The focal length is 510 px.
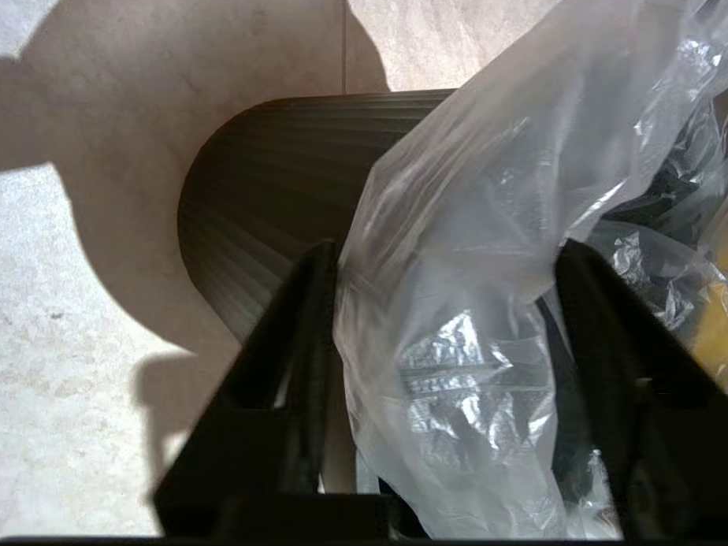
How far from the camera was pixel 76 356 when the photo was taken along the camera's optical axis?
0.378 metres

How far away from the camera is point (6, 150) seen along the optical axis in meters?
0.325

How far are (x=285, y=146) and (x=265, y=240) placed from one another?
63 mm

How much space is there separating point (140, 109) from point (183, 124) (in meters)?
0.029

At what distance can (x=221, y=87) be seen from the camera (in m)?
0.386

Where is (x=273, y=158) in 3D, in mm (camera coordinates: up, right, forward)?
(63, -52, 287)

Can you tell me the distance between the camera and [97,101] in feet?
1.131

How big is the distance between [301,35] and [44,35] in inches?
6.78

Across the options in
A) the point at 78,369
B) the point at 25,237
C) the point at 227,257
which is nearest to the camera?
the point at 227,257

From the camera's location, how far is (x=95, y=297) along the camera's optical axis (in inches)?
14.78

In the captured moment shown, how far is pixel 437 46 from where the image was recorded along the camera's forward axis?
0.481 meters

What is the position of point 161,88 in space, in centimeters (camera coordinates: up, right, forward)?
(12.8, -14.2, 36.5)

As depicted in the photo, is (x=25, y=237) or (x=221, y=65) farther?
(x=221, y=65)

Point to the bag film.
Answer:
(448, 345)

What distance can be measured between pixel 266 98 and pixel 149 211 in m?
0.124

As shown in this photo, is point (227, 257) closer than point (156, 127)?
Yes

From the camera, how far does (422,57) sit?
476 mm

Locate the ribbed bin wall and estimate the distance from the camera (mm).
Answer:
[266,172], 285 mm

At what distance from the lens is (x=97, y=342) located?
1.259ft
